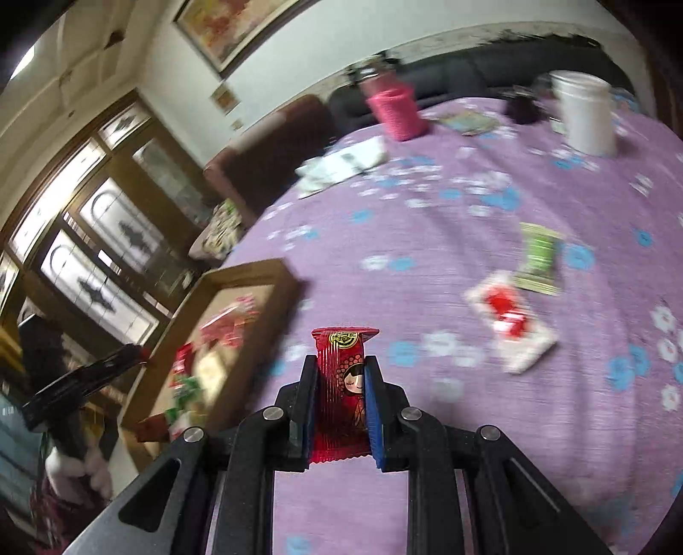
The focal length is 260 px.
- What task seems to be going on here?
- Wrapped sweets seem to be getting moved between the table and an open box.
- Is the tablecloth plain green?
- No, it's purple with flowers.
- Tell me how far into the scene the box located at (251, 273) sits, measured from the camera.
- about 13.3 in
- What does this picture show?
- A black gripper holds a red wrapped sweet above a table with a purple flowered cloth, where there are other wrapped sweets, an open box and a white container.
